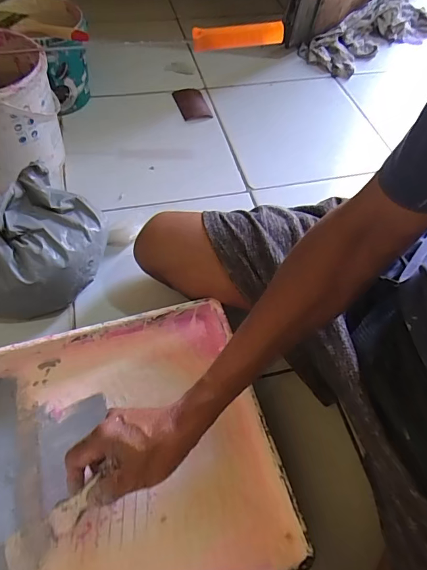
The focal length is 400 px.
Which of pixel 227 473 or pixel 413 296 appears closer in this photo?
pixel 413 296

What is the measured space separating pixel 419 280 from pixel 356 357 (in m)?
0.093

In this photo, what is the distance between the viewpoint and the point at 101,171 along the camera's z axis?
69.4 cm

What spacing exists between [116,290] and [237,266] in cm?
20.0

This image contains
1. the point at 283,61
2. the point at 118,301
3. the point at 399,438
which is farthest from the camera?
the point at 283,61

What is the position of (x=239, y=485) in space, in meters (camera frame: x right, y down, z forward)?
(0.026, 0.202, 0.437)

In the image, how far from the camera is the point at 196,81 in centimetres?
86.8

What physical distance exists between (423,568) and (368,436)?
9.7 cm

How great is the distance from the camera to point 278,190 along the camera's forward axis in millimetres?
729

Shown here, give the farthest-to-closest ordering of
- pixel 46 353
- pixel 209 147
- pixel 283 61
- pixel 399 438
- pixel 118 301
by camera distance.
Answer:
1. pixel 283 61
2. pixel 209 147
3. pixel 118 301
4. pixel 46 353
5. pixel 399 438

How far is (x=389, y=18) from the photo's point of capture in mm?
1029

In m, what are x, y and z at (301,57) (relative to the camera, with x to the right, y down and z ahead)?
(0.228, -0.593, 0.969)

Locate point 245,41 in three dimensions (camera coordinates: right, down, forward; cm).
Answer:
(5.1, -38.1, 57.7)

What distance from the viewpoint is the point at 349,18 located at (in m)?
0.991

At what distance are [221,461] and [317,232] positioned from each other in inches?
10.30

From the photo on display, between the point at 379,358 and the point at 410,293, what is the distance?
0.211ft

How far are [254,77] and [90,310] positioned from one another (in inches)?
26.85

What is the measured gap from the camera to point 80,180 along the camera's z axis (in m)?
0.665

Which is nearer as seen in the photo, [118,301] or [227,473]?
[227,473]

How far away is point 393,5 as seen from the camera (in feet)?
3.407

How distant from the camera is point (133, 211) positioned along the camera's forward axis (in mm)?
653

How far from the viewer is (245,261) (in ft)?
1.544

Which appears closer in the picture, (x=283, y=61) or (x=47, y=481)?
(x=47, y=481)
